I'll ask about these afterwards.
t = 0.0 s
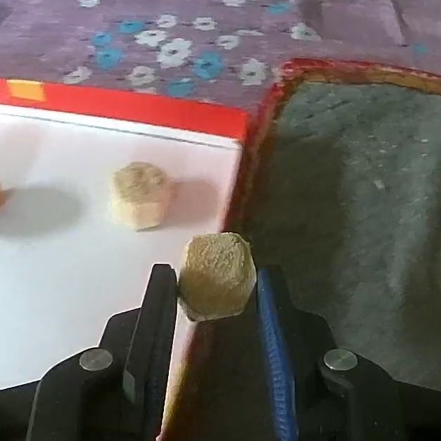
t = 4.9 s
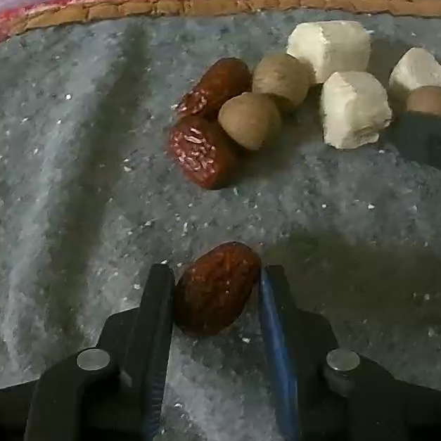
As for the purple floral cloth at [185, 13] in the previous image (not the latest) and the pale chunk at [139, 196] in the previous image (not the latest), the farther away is the purple floral cloth.
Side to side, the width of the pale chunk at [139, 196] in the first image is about 27 mm.
